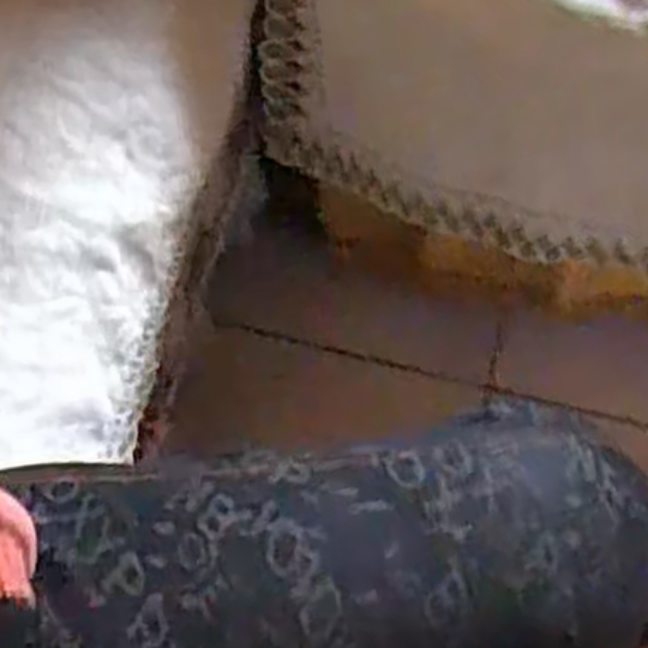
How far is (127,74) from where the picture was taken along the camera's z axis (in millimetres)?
552

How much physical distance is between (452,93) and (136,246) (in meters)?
0.193

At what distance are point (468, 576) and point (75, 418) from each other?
0.234 meters

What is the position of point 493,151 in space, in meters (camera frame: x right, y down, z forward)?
(0.097, -0.099, 0.596)

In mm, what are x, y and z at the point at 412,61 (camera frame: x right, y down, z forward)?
(49, -147, 578)

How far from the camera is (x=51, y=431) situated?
20.64 inches

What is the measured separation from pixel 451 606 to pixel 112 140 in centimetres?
29.9

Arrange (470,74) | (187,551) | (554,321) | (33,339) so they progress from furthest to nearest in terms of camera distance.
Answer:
(554,321), (470,74), (33,339), (187,551)

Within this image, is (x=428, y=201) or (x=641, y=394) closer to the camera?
(x=428, y=201)

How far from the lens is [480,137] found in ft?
1.946

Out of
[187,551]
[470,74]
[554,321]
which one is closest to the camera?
[187,551]

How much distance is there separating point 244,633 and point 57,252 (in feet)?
0.737

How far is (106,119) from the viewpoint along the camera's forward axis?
1.799ft

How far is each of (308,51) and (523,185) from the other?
147 millimetres

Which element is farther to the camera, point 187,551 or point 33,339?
point 33,339

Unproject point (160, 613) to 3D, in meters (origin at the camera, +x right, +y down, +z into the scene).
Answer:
(-0.054, 0.095, 0.369)

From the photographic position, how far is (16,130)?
0.522 m

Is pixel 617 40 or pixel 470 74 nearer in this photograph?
pixel 617 40

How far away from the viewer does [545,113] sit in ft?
1.846

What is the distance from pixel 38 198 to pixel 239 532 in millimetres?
218

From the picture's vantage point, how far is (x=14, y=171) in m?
0.517

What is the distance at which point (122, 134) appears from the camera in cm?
55.5

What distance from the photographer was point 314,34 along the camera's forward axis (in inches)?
23.29
